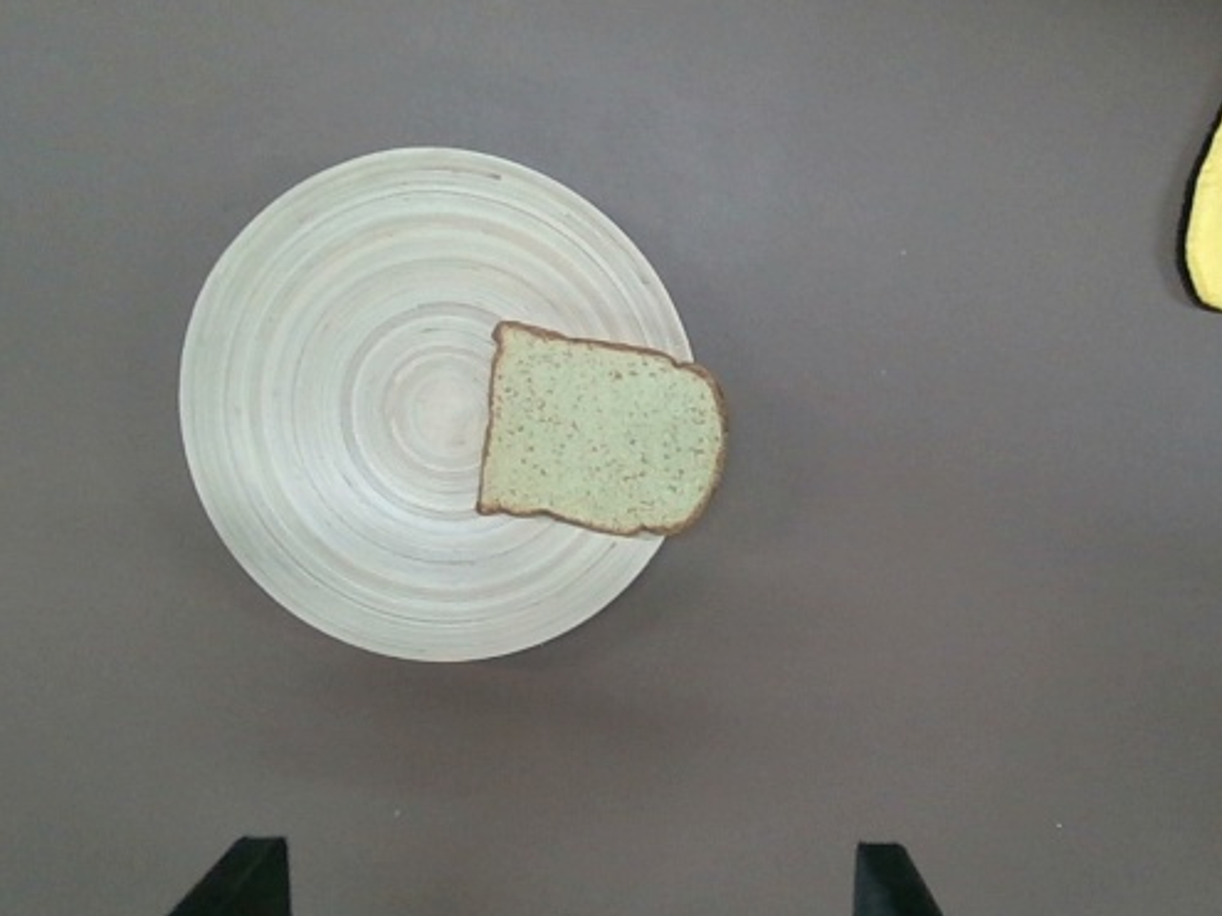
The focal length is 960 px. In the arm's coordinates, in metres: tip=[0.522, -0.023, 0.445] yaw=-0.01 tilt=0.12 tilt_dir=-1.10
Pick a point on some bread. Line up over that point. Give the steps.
Bread: at (606, 433)
Going straight down, the gripper lands at: (579, 470)
Gap right in the image ~ 0.016 m
Gap up in the image ~ 0.022 m
Image right, in the arm's axes = (cos(yaw), sin(yaw)) = (cos(-0.01), sin(-0.01)) = (1.000, -0.010)
Image up, in the arm's axes = (-sin(yaw), cos(yaw)) = (0.010, 1.000)
Move = gap right * image right + gap up * image up = 0.016 * (1.000, -0.010) + 0.022 * (0.010, 1.000) = (0.016, 0.022) m
New position = tip + move = (0.522, -0.023) + (0.016, 0.022) = (0.538, -0.001) m
Length of the move = sqrt(0.016**2 + 0.022**2) = 0.027 m
Lined up before moving (within 0.02 m)? 0.027 >= 0.02, so no
